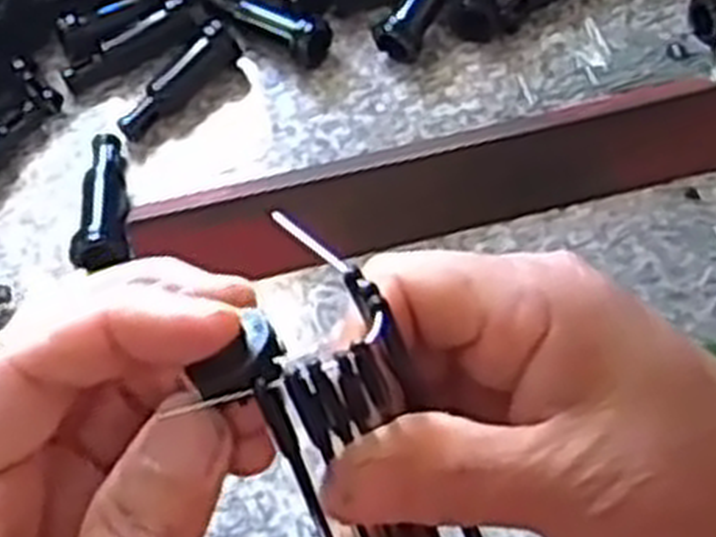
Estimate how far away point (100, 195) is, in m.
0.494
